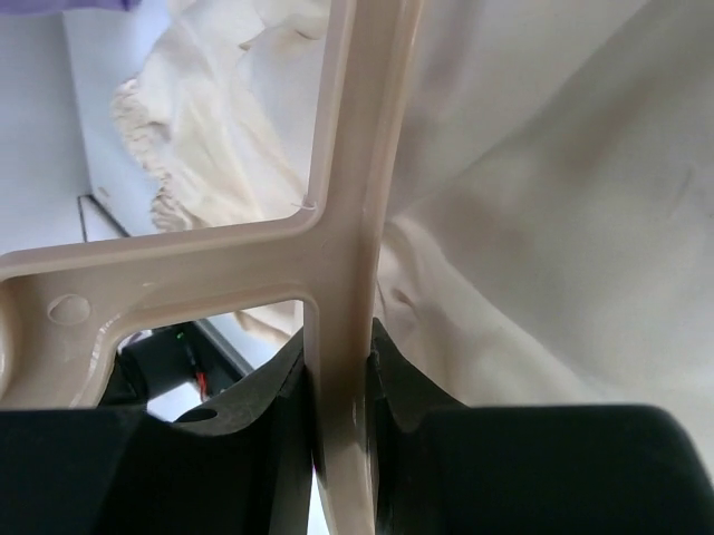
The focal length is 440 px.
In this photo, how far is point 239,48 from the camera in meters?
0.214

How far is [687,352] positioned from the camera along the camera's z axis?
0.133 meters

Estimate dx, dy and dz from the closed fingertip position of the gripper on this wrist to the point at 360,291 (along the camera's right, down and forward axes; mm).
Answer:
(6, -14, -44)

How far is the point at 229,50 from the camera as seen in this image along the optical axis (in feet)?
0.714

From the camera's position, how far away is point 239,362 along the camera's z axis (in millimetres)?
419

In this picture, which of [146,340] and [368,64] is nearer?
[368,64]

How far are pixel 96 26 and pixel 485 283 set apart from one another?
0.436 m

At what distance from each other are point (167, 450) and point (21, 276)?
0.189 ft

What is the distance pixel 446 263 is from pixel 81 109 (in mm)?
514

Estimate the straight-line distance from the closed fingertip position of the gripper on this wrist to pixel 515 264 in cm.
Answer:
6.6

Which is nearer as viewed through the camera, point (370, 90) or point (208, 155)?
point (370, 90)

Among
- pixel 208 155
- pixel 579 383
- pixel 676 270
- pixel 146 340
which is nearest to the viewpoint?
pixel 676 270

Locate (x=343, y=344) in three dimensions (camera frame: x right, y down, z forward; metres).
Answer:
(-0.004, 0.018, 0.105)

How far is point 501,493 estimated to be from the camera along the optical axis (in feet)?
0.097

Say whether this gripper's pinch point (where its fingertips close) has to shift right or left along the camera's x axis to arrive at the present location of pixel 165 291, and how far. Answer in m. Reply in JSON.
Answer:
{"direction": "left", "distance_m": 0.031}

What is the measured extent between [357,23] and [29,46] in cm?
55.8

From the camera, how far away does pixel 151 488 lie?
3.4 cm

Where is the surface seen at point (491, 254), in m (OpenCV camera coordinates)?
(0.049, -0.006, 0.163)

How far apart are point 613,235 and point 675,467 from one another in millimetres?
118

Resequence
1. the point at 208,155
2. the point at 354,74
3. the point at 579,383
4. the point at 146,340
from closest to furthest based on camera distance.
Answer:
1. the point at 354,74
2. the point at 579,383
3. the point at 208,155
4. the point at 146,340

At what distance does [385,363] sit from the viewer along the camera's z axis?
101 mm

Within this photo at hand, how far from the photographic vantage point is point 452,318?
0.610ft

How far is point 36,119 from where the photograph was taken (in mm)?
519

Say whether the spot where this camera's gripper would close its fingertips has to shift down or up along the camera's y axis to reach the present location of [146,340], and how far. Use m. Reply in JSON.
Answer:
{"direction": "down", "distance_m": 0.052}

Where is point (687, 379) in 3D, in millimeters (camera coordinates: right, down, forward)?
(102, 34, 135)

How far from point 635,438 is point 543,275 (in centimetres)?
12.9

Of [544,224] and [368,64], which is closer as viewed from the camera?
[368,64]
